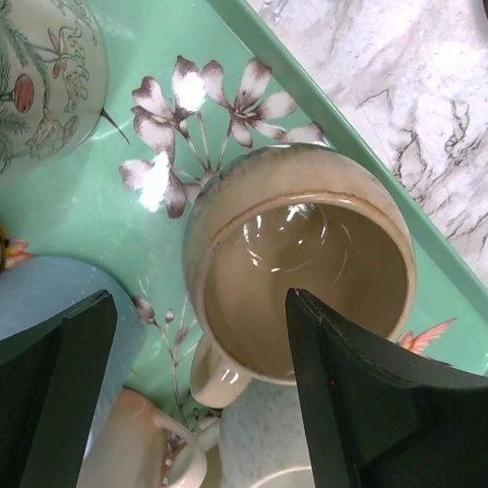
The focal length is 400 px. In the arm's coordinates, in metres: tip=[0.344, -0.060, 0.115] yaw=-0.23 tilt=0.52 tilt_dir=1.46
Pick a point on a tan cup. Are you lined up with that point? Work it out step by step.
Tan cup: pixel (298, 218)
Where the gripper would land: (200, 297)
Error right in the picture: about 0.042 m
Error up in the picture: about 0.016 m
Picture right, in the arm's axes = (cos(yaw), sin(yaw)) = (cos(-0.23), sin(-0.23)) = (0.974, -0.228)
Picture up, in the arm's axes = (-sin(yaw), cos(yaw)) = (0.228, 0.974)
Move = error right * picture right + error up * picture up = 0.042 * (0.974, -0.228) + 0.016 * (0.228, 0.974) = (0.045, 0.006) m
Goal = tip + move = (0.344, -0.060) + (0.045, 0.006) = (0.389, -0.054) m
Distance to move = sqrt(0.045^2 + 0.006^2) = 0.045 m
Lined up (within 0.02 m)? 0.045 >= 0.02, so no
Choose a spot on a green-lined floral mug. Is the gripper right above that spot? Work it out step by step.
Green-lined floral mug: pixel (2, 81)
Where the gripper would land: (200, 297)
Error right in the picture: about -0.052 m
Error up in the picture: about 0.075 m
Picture right, in the arm's axes = (cos(yaw), sin(yaw)) = (cos(-0.23), sin(-0.23)) = (0.974, -0.228)
Picture up, in the arm's axes = (-sin(yaw), cos(yaw)) = (0.228, 0.974)
Move = error right * picture right + error up * picture up = -0.052 * (0.974, -0.228) + 0.075 * (0.228, 0.974) = (-0.034, 0.085) m
Goal = tip + move = (0.344, -0.060) + (-0.034, 0.085) = (0.310, 0.025) m
Distance to move = sqrt((-0.034)^2 + 0.085^2) = 0.092 m
Lined up (within 0.02 m)? 0.092 >= 0.02, so no
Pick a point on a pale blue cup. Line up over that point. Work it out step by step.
Pale blue cup: pixel (28, 294)
Where the gripper would land: (200, 297)
Error right in the picture: about -0.095 m
Error up in the picture: about -0.024 m
Picture right, in the arm's axes = (cos(yaw), sin(yaw)) = (cos(-0.23), sin(-0.23)) = (0.974, -0.228)
Picture up, in the arm's axes = (-sin(yaw), cos(yaw)) = (0.228, 0.974)
Move = error right * picture right + error up * picture up = -0.095 * (0.974, -0.228) + (-0.024) * (0.228, 0.974) = (-0.098, -0.002) m
Goal = tip + move = (0.344, -0.060) + (-0.098, -0.002) = (0.246, -0.062) m
Distance to move = sqrt((-0.098)^2 + (-0.002)^2) = 0.098 m
Already lined up (within 0.02 m)? 0.098 >= 0.02, so no
